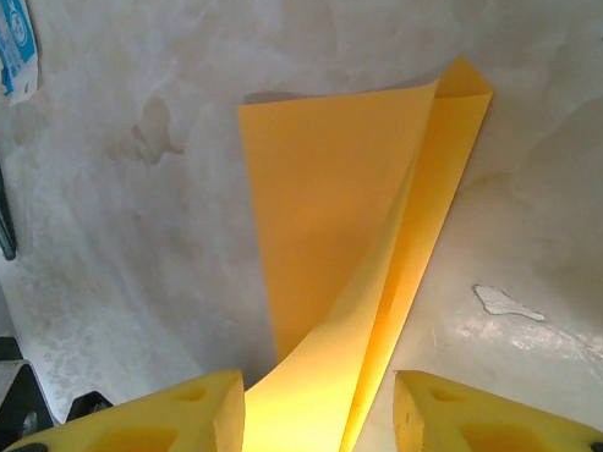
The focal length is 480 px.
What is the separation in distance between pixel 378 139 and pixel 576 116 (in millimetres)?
48

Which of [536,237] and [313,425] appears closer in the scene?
[536,237]

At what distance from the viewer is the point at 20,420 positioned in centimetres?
14.8

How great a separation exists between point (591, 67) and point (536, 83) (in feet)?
0.033

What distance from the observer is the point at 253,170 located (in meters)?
0.166

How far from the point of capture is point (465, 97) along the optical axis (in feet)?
0.339

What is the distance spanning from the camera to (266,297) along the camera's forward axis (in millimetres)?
183

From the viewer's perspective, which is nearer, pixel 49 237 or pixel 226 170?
pixel 226 170

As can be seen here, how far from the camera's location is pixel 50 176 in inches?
13.41

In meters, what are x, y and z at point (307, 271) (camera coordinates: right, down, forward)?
(0.002, 0.015, 0.160)

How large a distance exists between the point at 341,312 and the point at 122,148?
6.01 inches

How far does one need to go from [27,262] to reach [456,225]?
47.0cm

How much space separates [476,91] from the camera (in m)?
0.101

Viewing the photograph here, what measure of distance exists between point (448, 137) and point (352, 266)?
0.168ft

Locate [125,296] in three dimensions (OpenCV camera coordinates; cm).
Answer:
(-10.7, 4.3, 29.6)

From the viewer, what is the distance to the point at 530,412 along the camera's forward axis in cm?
7.2

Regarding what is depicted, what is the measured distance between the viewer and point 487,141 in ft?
0.337

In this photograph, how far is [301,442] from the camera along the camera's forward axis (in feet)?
0.551

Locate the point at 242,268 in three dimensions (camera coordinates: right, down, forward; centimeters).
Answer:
(-2.3, 1.6, 19.0)

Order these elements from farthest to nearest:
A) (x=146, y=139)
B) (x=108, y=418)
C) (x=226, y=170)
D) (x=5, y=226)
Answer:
(x=5, y=226)
(x=146, y=139)
(x=226, y=170)
(x=108, y=418)

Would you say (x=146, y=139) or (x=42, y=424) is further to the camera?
(x=146, y=139)

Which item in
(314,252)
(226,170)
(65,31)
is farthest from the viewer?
(65,31)

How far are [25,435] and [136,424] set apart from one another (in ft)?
0.347
